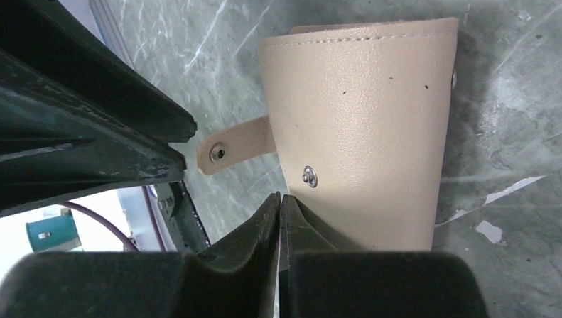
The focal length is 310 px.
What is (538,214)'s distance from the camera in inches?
3.25

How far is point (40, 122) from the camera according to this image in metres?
0.109

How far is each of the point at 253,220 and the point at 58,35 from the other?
107 mm

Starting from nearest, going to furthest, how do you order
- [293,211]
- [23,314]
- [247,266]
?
[23,314], [247,266], [293,211]

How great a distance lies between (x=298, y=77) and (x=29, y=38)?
10.8 cm

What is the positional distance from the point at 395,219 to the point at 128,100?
4.95 inches

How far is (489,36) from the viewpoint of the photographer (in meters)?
0.083

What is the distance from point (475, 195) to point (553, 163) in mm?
23

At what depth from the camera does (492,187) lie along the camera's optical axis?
91 millimetres

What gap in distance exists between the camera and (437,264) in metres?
0.032

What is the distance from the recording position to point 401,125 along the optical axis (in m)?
0.087

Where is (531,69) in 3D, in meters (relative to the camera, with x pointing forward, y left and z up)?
(0.077, -0.065, 0.023)

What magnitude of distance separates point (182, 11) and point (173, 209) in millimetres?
220

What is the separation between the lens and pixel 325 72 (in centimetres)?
9.8

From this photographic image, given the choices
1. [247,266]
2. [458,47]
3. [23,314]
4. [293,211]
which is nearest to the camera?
[23,314]

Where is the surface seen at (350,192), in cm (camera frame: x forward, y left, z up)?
(10.5, -2.4, -1.2)

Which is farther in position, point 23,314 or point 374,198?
point 374,198

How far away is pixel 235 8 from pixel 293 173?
0.112m

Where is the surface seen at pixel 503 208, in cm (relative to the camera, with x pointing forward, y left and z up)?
(9.0, -6.7, -1.5)

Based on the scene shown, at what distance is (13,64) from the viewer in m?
0.098

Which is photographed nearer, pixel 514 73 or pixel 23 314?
pixel 23 314

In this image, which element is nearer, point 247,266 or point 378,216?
point 247,266

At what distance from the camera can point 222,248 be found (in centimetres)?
8.2
